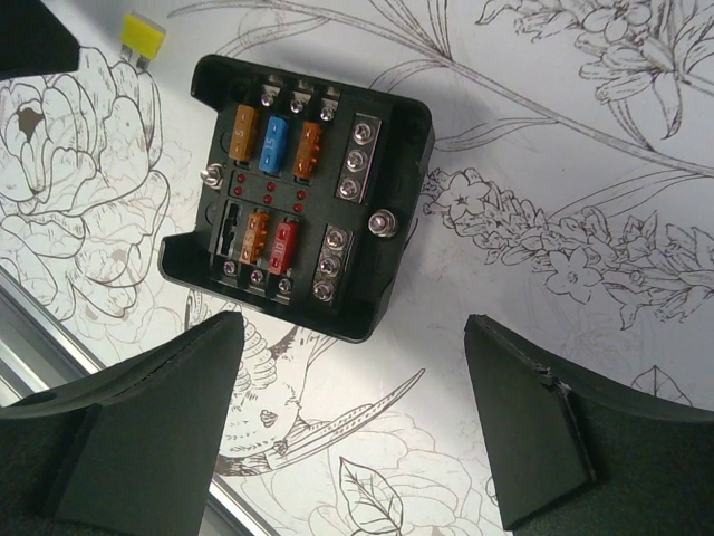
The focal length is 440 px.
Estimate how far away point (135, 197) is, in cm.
20.6
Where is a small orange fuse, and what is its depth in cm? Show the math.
Pixel: (308, 150)
Edges: (302, 177), (314, 123)
Apparent size = √((314 − 302)² + (177 − 123)²) = 55 px
Actual size ≈ 1.9 cm
Depth = focal length × actual size / apparent size = 440 × 1.9 / 55 = 15.2 cm
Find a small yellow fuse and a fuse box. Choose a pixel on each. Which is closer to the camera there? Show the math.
Small yellow fuse: at (142, 38), depth ≈ 19.4 cm
Fuse box: at (314, 173), depth ≈ 16.0 cm
Comparison: 16.0 < 19.4
Closer: fuse box
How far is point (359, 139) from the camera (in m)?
0.153
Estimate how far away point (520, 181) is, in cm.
16.9
